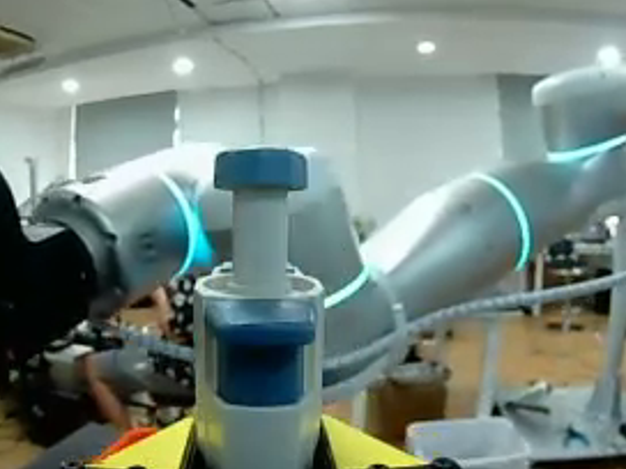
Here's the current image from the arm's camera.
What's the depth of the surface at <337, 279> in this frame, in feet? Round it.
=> 1
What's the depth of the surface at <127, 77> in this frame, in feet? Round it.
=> 16
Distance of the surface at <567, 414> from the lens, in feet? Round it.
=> 7
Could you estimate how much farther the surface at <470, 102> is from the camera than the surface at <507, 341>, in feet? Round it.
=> 4
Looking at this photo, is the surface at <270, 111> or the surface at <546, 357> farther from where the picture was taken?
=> surface at <270, 111>
